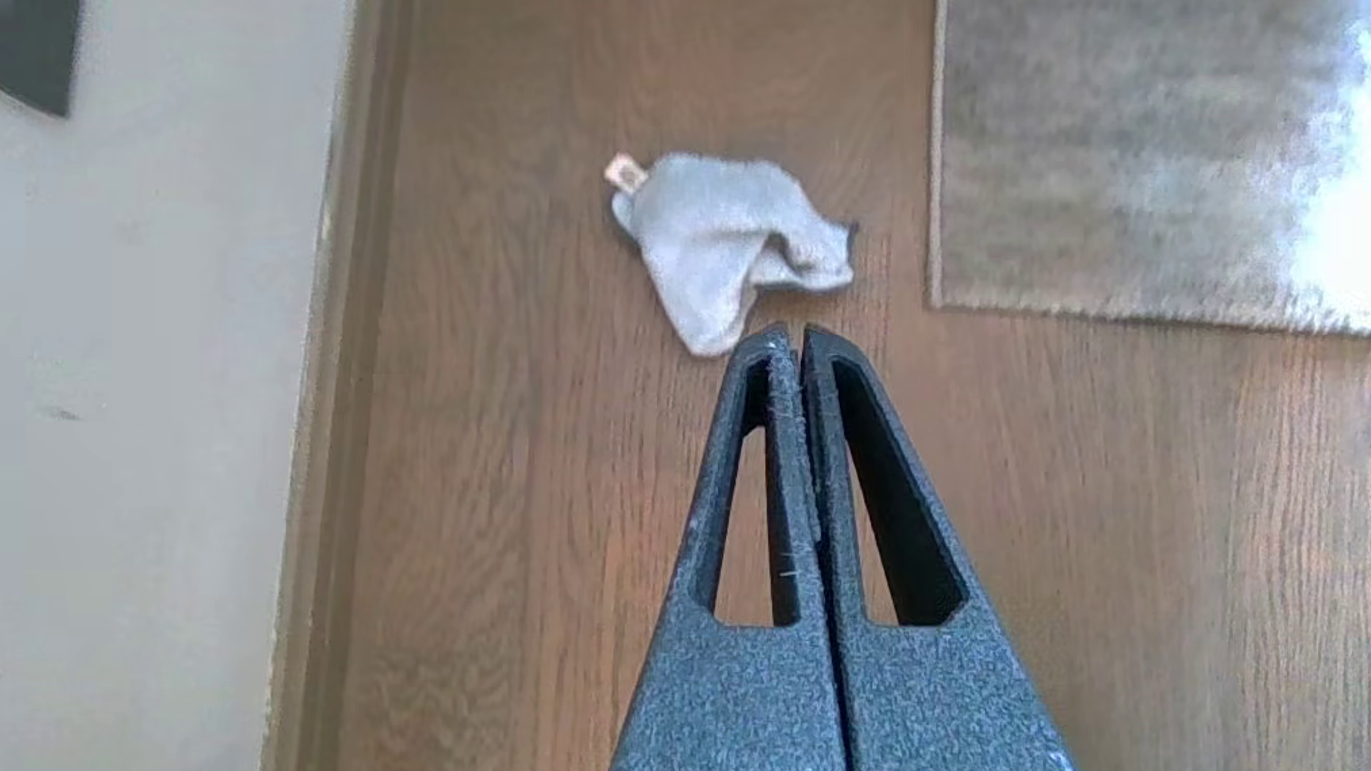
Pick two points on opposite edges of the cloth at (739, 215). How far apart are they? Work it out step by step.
Real span ≈ 11.8 cm
Opposite edges: (648, 267), (798, 183)
Span in the image = √((798 − 648)² + (267 − 183)²) = 172 px
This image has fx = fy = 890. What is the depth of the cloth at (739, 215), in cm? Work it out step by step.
Depth = focal length × real span / span in the image = 890 × 11.8 / 172 = 61.1 cm
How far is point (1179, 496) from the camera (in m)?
0.64
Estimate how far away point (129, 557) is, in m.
0.40
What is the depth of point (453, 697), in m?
0.62
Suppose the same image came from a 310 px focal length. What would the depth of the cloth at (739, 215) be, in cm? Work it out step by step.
Depth = focal length × real span / span in the image = 310 × 11.8 / 172 = 21.3 cm
